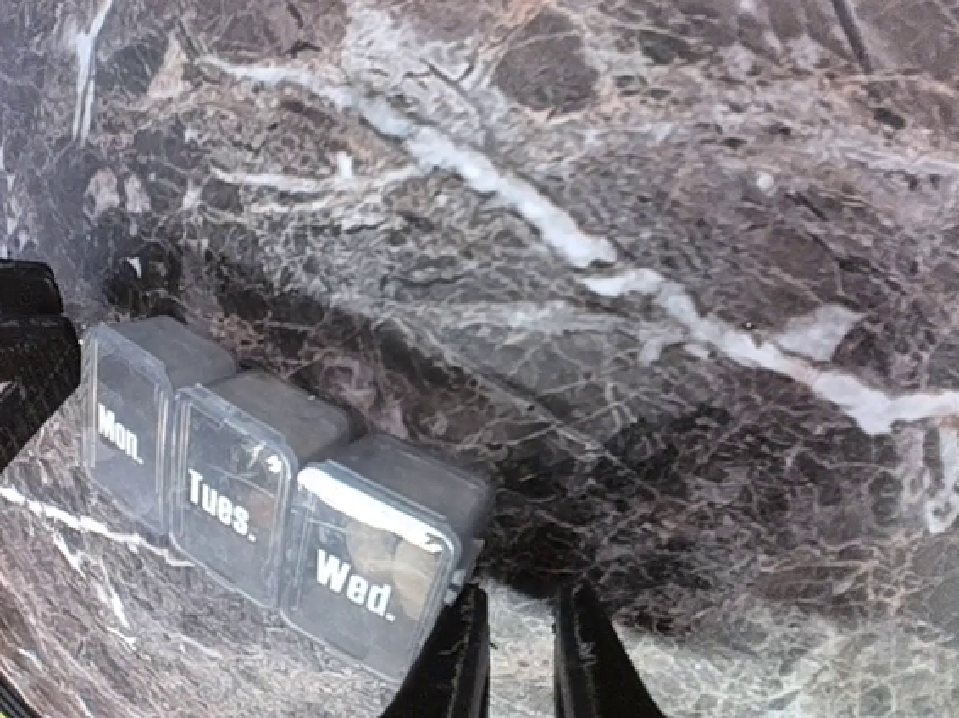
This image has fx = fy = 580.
Based on the wrist camera, what up or down move of the end effector aligns it with the small translucent grey pill box near (390, 519)? In the gripper's own frame, the small translucent grey pill box near (390, 519)'s up/down displacement from the approach line is 26mm up.
Sideways and up-down adjustment to point the claw at the small printed box near (138, 363)? For the TCP to aim directly at the small printed box near (138, 363), the required in-plane correction is 70mm left and 40mm up.
Which side would I find the small translucent grey pill box near (390, 519) on relative to my fingers, left or right? The side of the gripper that the small translucent grey pill box near (390, 519) is on is the left.
